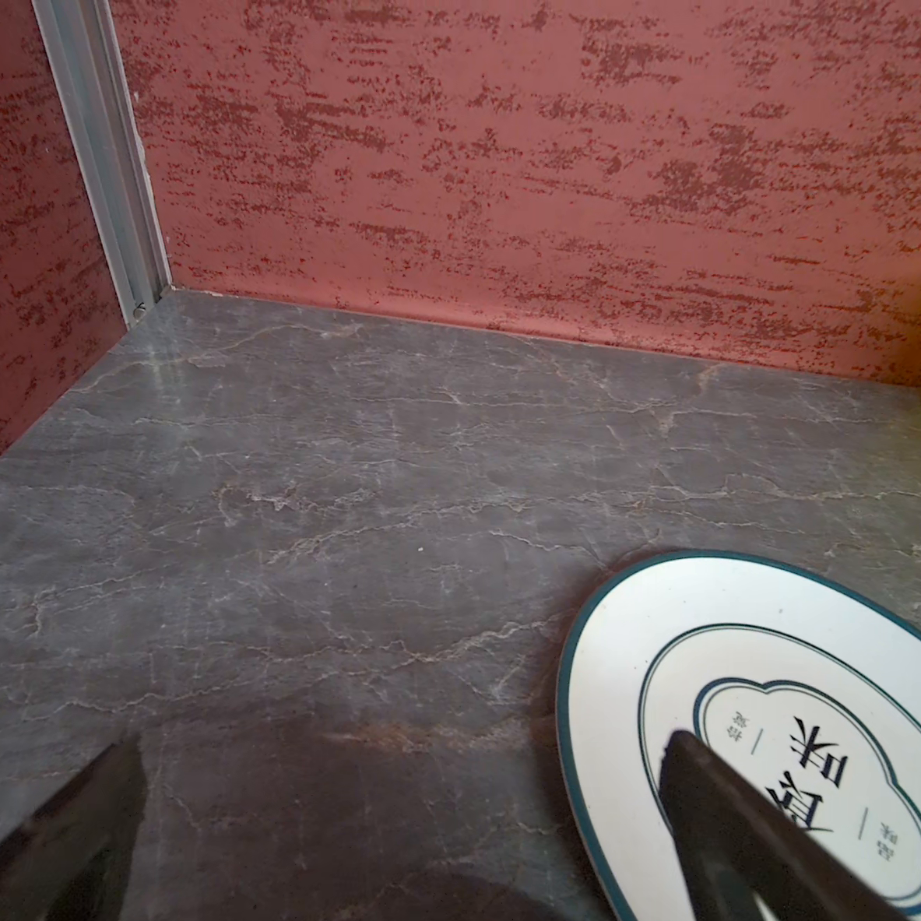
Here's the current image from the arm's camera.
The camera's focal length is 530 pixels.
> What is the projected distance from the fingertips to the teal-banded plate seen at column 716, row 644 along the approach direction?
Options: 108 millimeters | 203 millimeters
108 millimeters
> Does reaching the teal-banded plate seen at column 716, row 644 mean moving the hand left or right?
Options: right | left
right
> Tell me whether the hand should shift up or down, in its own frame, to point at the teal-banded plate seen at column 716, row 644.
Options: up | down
down
